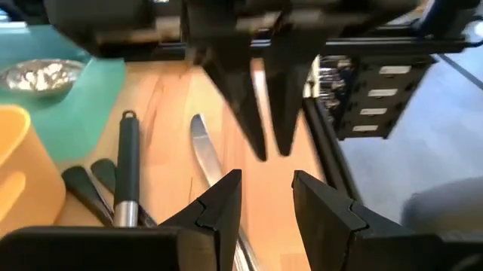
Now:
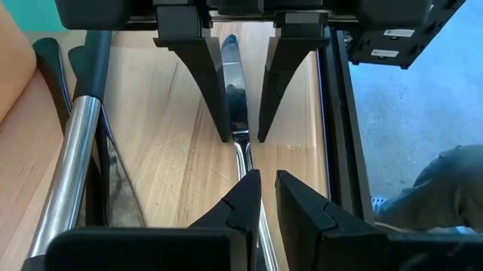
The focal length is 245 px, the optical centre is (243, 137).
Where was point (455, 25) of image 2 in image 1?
hidden
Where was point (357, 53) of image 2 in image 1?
[341, 131]
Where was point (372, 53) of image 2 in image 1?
[354, 129]
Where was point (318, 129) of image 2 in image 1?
hidden
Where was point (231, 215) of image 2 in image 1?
on the gripper
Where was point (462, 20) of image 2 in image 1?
hidden
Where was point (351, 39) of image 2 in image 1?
[333, 120]
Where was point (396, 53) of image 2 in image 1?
[376, 126]
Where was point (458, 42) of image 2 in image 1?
[417, 100]
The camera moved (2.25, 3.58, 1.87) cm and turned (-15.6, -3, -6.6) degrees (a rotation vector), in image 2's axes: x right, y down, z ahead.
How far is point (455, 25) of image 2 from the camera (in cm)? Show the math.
Match in image 1: hidden, so can't triangulate
Depth ≈ 151.4 cm
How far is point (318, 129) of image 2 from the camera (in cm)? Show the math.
Match in image 1: hidden, so can't triangulate
Depth ≈ 18.7 cm
